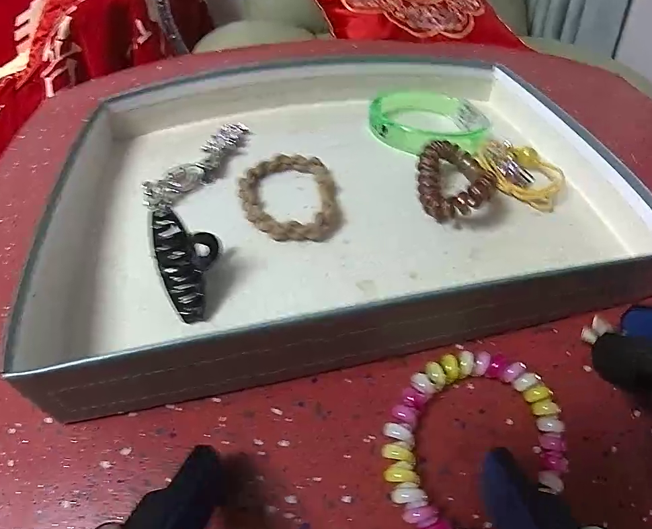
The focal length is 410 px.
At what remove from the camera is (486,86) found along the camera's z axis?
0.294m

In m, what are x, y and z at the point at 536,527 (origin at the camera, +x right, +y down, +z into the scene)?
(0.043, 0.052, 0.064)

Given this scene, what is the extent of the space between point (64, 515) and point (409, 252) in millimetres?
170

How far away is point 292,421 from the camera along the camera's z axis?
12.8 cm

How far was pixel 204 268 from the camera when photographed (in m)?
0.167

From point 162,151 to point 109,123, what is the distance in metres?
0.050

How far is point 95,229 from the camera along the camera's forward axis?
0.192 m

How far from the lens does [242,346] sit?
114 mm

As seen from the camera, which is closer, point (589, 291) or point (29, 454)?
point (29, 454)

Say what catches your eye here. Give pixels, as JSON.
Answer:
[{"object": "beaded bracelet", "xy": [470, 446]}, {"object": "green bangle", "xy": [428, 121]}]

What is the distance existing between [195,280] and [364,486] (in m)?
0.094

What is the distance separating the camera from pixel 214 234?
7.24 inches

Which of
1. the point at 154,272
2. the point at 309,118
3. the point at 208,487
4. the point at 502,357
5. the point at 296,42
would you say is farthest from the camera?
the point at 296,42

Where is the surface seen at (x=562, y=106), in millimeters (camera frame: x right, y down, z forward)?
(217, -161, 329)

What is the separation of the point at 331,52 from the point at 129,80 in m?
0.201

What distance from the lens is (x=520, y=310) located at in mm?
139

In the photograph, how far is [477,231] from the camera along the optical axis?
186mm

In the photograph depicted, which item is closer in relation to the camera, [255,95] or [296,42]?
[255,95]
